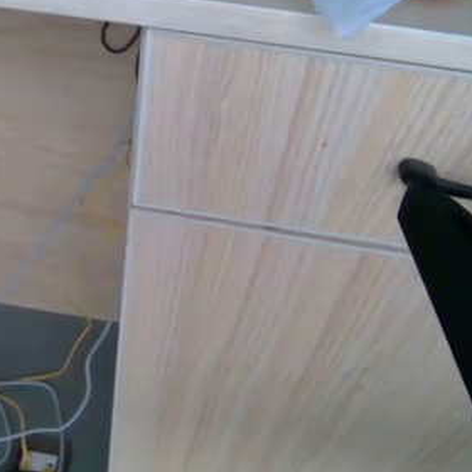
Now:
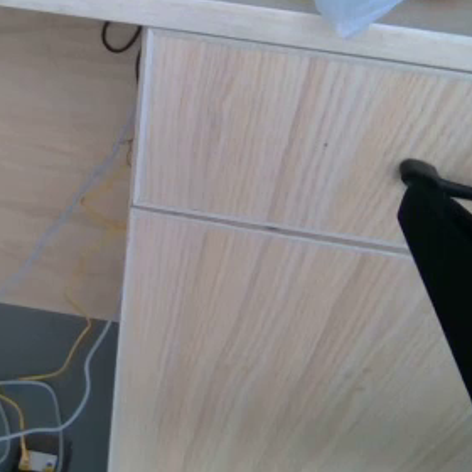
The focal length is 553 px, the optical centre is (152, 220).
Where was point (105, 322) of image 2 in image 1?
[105, 323]
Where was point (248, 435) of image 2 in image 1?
[248, 435]
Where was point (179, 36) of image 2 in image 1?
[178, 36]
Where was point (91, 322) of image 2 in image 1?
[92, 323]
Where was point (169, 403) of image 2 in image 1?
[169, 403]
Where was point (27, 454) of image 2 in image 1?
[28, 454]
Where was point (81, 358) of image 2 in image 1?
[82, 358]
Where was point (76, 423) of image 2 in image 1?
[77, 424]
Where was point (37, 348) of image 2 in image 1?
[38, 348]
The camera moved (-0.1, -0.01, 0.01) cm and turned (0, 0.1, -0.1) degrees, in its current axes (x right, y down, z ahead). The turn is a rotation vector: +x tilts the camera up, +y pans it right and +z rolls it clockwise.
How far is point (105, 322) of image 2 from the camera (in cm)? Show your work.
In image 1: (105, 323)
Lens distortion: small
Without the rotation = (105, 323) rotated by (0, -0.1, 0.1) degrees = (104, 323)
Disparity in x = 104 - 105 = -1 px, too small to triangulate
Estimated depth ≈ 126.3 cm
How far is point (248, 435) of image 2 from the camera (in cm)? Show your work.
In image 1: (248, 435)
Lens distortion: small
Without the rotation = (248, 435) rotated by (0, -0.1, 0.1) degrees = (247, 435)
Disparity in x = 247 - 248 = -1 px, too small to triangulate
Estimated depth ≈ 56.8 cm
